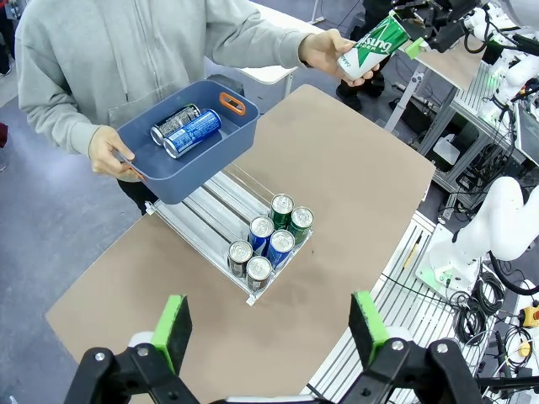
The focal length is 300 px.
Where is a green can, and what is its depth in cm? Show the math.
Position in the image: (301, 215)
Endpoints: (289, 223), (310, 228)
Apparent size = √((310 - 289)² + (228 - 223)²) = 22 px
Actual size ≈ 4.7 cm
Depth = focal length × actual size / apparent size = 300 × 4.7 / 22 = 64.1 cm
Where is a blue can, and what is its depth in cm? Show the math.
Position in the image: (199, 130)
Endpoints: (186, 124), (198, 143)
Apparent size = √((198 - 186)² + (143 - 124)²) = 22 px
Actual size ≈ 4.8 cm
Depth = focal length × actual size / apparent size = 300 × 4.8 / 22 = 65.5 cm
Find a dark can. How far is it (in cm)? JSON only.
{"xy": [189, 113], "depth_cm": 65.0}
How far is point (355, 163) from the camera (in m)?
0.95
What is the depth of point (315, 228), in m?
0.82
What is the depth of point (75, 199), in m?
1.71
